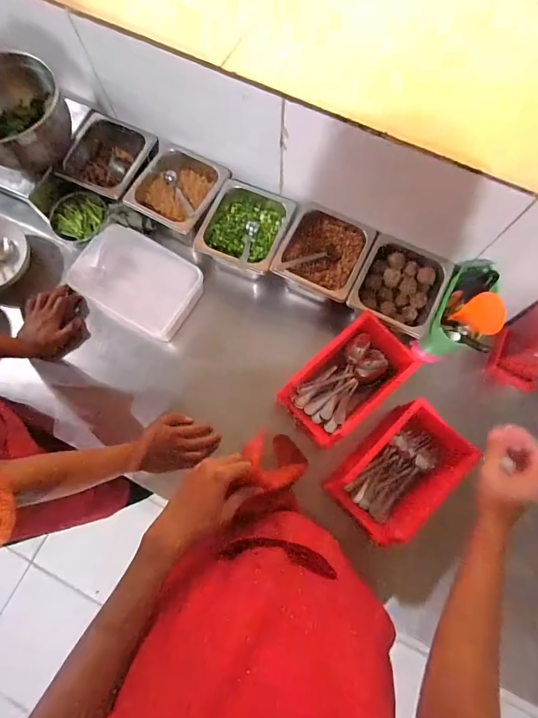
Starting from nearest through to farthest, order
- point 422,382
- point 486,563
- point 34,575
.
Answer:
point 486,563 → point 422,382 → point 34,575

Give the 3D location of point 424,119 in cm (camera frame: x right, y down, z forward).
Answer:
(35.6, -54.6, 86.2)

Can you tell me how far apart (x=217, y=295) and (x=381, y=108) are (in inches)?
22.89

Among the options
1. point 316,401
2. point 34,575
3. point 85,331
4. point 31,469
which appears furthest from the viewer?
point 34,575

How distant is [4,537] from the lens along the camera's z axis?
1.360ft

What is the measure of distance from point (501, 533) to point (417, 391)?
61.8cm

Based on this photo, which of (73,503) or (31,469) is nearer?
(31,469)

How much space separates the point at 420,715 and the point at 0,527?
0.505 metres

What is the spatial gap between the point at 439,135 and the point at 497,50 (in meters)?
0.166

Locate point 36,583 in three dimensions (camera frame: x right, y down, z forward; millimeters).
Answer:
(-983, 947, 1595)

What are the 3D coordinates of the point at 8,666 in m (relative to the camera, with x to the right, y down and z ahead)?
(-1.070, 1.261, 1.550)

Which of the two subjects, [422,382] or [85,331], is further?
[422,382]

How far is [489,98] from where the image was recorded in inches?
31.11

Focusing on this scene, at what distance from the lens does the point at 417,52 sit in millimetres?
814

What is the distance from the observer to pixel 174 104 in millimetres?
884

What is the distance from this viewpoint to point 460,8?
0.759 metres

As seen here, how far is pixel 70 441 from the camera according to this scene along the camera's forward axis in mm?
778

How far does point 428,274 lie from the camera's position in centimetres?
74.1

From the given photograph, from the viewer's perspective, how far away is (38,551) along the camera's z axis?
157.7 cm

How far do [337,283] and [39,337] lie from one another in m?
0.613

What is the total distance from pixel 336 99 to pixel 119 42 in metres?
0.481

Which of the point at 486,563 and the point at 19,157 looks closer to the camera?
the point at 486,563

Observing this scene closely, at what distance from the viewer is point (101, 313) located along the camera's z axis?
2.643 ft
